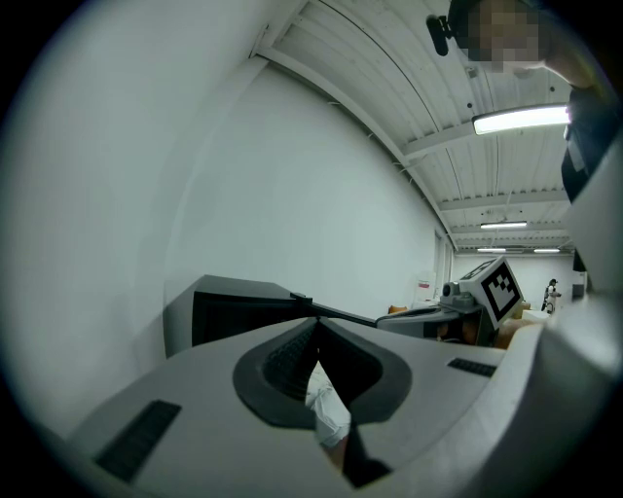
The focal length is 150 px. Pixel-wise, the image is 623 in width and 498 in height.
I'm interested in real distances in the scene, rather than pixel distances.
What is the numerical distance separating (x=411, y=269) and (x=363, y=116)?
2094mm

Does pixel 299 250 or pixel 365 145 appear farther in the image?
pixel 365 145

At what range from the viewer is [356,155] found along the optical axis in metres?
1.271

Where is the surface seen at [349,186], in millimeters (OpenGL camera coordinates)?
(307, 530, -1198)

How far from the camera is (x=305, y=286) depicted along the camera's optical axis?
94.6 cm

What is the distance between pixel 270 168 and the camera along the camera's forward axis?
2.652 ft

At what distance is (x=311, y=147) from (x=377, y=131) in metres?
0.958

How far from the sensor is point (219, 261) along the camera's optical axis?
26.09 inches

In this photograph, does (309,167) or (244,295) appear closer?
(244,295)

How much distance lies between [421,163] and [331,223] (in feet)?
6.605

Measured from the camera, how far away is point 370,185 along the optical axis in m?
1.376

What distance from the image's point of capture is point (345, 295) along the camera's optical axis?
1157 millimetres

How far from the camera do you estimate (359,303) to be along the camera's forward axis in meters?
1.263

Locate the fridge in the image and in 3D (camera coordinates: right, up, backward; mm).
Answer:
[235, 306], at (-241, -181, -399)

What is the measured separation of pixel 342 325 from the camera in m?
0.094

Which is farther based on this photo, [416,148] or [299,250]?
[416,148]

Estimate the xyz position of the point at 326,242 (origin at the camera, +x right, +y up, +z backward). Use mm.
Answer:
(88, 35, -1046)

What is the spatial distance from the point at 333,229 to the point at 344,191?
0.350 meters
